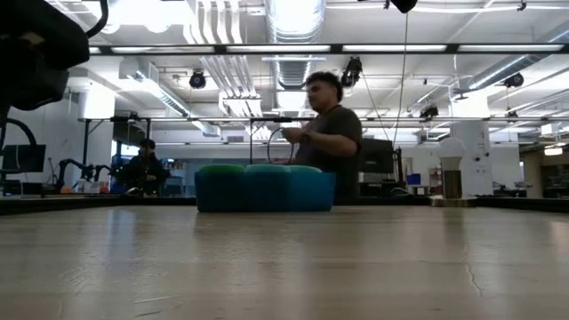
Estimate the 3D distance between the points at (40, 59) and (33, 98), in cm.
3.9
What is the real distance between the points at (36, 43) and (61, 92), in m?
0.065
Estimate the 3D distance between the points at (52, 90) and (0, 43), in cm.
8.4
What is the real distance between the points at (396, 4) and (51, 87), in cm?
44.9
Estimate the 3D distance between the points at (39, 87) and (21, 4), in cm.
11.5
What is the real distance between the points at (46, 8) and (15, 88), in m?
0.061
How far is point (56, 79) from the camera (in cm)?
25.8
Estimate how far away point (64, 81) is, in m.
0.267
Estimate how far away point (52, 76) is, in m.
0.255
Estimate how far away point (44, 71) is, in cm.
24.8
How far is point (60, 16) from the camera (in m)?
0.189
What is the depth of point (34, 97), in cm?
26.2
